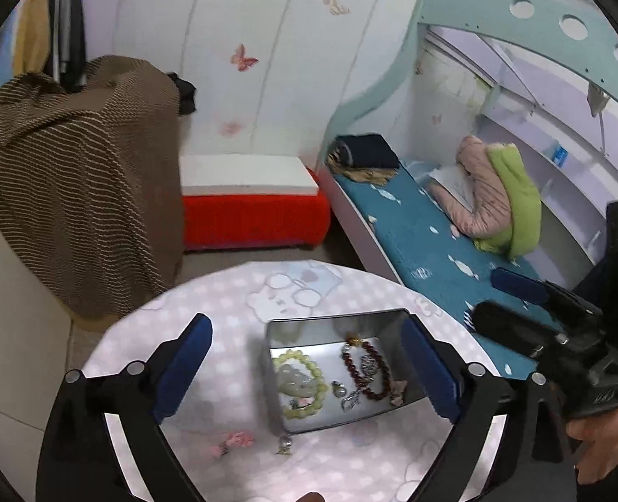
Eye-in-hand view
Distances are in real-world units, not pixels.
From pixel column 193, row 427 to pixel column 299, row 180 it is 42.0 inches.
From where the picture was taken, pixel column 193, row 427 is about 6.5 inches away.
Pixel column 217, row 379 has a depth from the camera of 8.2 inches.
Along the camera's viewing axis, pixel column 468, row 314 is 29.3 inches out.
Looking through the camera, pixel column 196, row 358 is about 3.6 inches away.
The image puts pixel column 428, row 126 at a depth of 53.4 inches.
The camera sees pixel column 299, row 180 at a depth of 44.0 inches.
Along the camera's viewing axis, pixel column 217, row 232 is 41.7 inches out.
